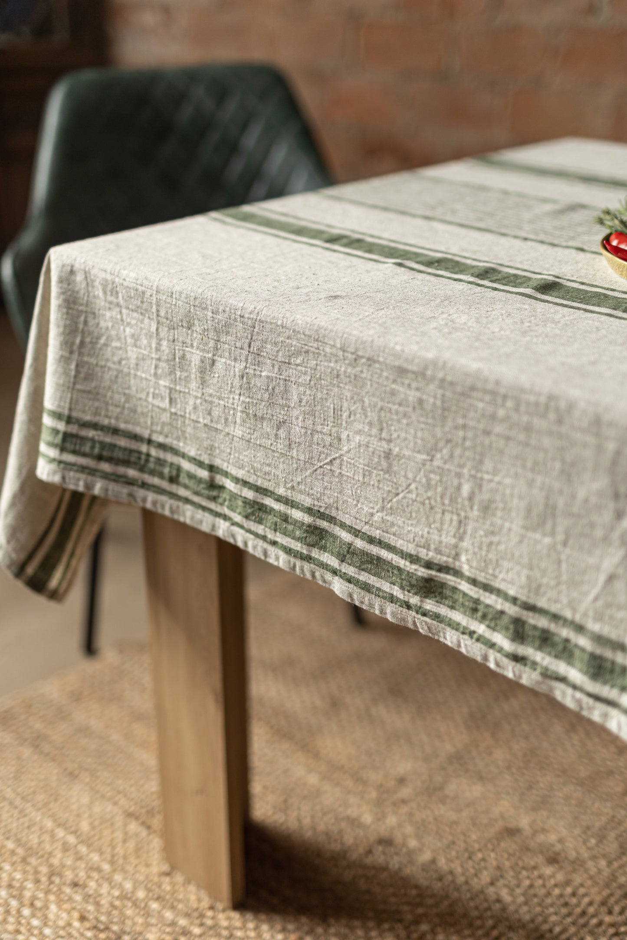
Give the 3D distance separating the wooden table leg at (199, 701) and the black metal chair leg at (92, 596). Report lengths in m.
0.63
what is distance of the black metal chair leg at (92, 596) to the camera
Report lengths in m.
2.44
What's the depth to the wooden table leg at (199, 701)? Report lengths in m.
1.87
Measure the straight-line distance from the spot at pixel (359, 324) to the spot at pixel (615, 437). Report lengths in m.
0.29
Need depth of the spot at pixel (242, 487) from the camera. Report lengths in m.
1.55
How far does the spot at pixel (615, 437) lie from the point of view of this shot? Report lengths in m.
1.31
